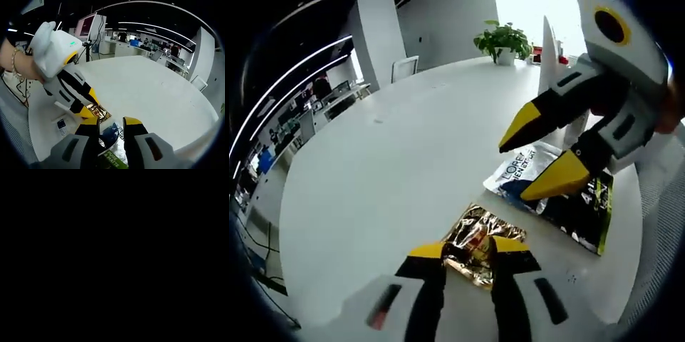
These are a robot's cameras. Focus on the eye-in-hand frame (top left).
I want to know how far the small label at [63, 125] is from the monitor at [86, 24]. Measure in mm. About 648 mm, straight-line.
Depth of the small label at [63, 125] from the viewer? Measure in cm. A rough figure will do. 13 cm.
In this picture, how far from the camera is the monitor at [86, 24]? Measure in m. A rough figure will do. The monitor at [86, 24] sits about 0.42 m away.
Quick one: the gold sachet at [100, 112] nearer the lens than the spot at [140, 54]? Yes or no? yes
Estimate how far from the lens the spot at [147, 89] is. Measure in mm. 286 mm, roughly.
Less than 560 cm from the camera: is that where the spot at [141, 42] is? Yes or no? yes
